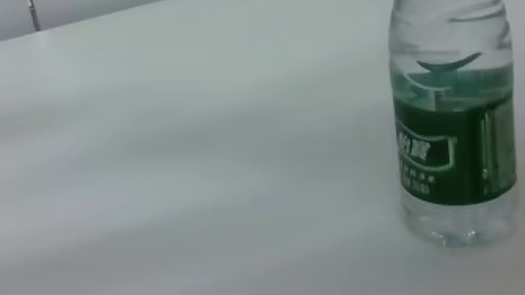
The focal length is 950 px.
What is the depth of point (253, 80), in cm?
71.8
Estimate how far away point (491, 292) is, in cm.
45.5
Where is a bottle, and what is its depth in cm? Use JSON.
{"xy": [450, 33], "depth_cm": 44.4}
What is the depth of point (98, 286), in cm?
50.2
